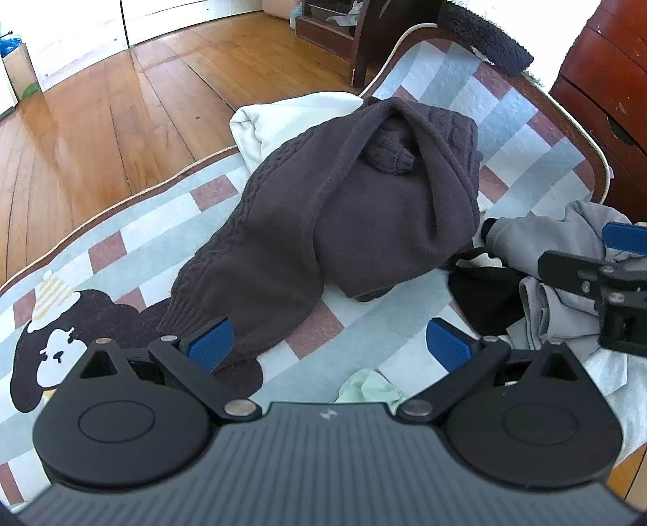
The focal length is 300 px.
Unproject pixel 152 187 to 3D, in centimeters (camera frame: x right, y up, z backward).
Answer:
(-32.1, 12.7, -46.5)

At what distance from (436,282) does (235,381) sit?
1.014 ft

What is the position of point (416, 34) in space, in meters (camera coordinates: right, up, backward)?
(0.173, 0.451, -0.466)

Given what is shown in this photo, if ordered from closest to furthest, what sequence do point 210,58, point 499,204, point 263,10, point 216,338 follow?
point 216,338
point 499,204
point 210,58
point 263,10

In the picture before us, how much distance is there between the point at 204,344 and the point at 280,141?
16.32 inches

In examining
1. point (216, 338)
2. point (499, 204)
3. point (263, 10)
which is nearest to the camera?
point (216, 338)

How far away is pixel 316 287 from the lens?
0.36 meters

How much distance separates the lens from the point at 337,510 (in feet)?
0.12

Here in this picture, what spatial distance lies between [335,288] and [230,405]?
346 mm

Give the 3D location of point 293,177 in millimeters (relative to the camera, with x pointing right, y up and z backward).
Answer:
(-46, 100, -363)

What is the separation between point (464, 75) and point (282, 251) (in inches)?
18.58

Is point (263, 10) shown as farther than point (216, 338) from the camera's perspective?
Yes

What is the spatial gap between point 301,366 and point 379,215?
0.20 metres

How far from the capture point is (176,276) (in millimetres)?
387

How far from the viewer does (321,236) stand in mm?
333

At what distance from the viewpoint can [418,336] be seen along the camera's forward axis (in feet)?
1.26

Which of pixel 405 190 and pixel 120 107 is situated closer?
pixel 405 190

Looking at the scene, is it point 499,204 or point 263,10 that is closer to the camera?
point 499,204

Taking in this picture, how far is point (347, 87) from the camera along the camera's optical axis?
0.71 metres

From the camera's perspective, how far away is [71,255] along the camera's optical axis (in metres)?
0.37

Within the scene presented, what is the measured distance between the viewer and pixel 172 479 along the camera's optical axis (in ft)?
0.12

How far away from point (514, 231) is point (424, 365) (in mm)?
242

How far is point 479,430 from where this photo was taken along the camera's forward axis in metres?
0.05
